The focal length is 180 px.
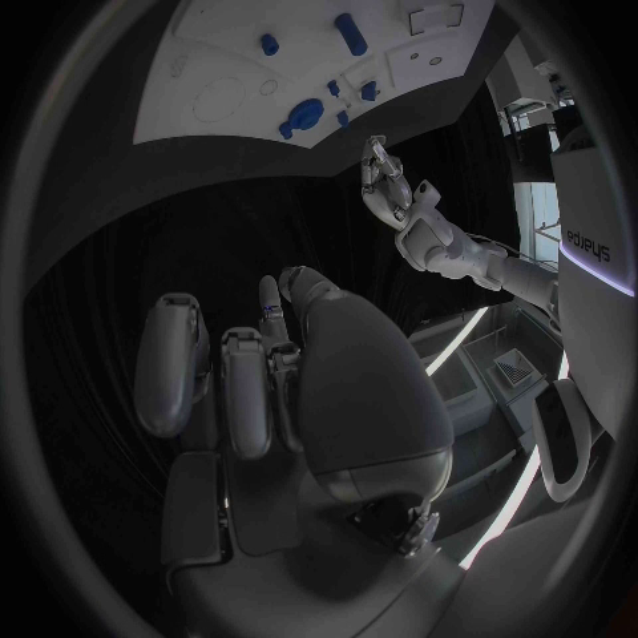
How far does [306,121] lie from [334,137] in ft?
0.587

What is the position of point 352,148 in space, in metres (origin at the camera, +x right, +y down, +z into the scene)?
(0.120, -0.421, 0.453)

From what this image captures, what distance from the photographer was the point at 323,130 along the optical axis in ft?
0.936

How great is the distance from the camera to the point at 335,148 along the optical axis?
1.342 feet

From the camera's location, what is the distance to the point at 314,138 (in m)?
0.303

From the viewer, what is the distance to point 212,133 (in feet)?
0.530

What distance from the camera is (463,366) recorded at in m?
2.137

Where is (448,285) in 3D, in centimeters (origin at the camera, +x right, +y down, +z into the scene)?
(109.8, -21.6, 121.5)

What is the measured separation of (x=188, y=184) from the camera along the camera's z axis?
22.6cm

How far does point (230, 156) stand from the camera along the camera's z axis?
0.233 meters

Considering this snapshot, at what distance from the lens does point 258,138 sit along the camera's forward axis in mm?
230

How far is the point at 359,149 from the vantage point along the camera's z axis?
481mm

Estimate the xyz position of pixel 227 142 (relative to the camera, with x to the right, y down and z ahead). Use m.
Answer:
(-0.128, -0.209, 0.199)

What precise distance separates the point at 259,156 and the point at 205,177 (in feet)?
0.360
